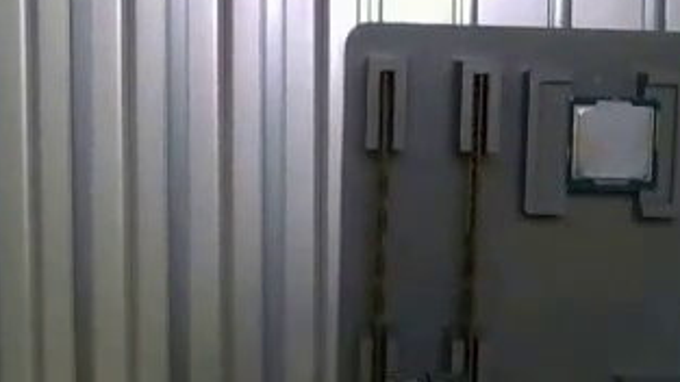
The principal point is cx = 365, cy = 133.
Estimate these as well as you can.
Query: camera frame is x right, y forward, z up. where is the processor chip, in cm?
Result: (9.6, 33.9, -0.5)
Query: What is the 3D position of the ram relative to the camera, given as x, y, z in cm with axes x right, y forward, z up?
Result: (4.3, 34.7, -4.1)
